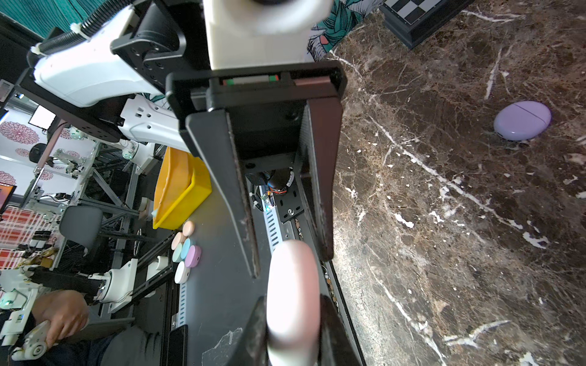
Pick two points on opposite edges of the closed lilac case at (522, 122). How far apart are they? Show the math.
Physical size ≈ 5.0 cm
Opposite edges: (516, 102), (528, 139)
Apparent size = sqrt((528 - 516)^2 + (139 - 102)^2) = 39 px
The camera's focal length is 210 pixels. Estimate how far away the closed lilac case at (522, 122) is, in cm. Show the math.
Depth = focal length * physical size / apparent size = 210 * 5.0 / 39 = 26.9 cm
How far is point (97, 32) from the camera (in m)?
0.200
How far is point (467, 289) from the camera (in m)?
0.259
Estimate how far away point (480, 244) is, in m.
0.266
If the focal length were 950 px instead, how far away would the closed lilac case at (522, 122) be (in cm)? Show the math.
Depth = focal length * physical size / apparent size = 950 * 5.0 / 39 = 121.8 cm
